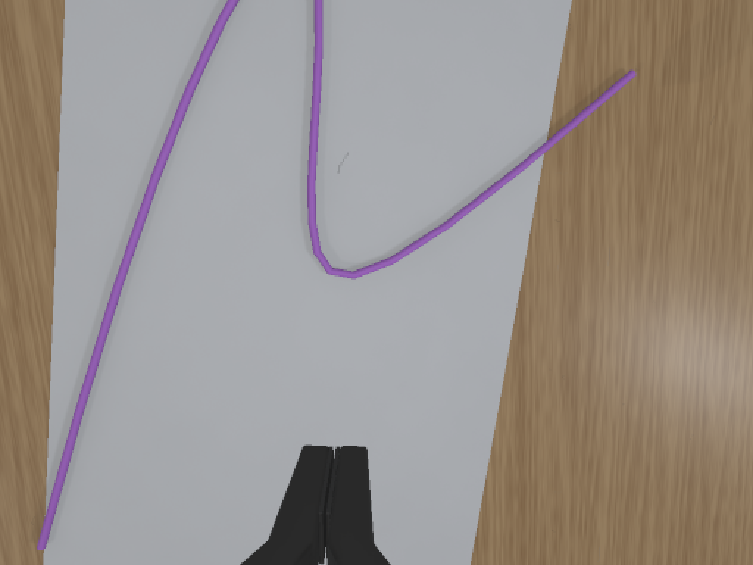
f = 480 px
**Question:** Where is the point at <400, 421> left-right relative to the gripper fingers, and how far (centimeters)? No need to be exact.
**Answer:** 2 cm to the right

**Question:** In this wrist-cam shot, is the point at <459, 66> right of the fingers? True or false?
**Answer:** True

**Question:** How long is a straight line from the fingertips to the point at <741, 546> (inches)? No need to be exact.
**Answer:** 11 in

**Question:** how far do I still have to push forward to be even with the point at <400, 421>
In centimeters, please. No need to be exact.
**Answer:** 10 cm

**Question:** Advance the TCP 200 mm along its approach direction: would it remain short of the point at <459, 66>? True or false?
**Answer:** False

